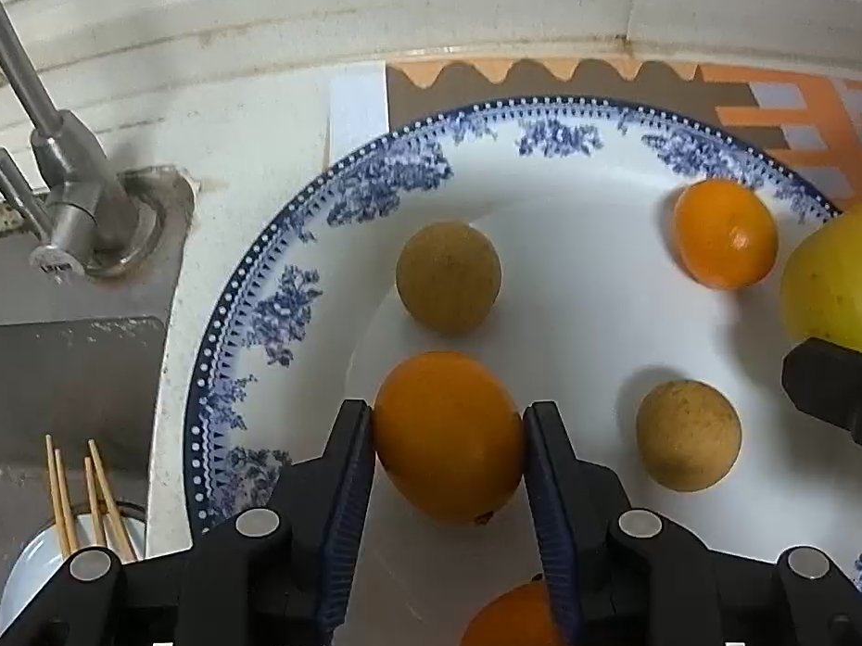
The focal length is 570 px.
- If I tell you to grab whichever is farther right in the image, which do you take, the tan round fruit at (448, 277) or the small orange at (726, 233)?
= the small orange
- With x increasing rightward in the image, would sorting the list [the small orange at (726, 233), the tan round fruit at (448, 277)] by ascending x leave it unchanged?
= no
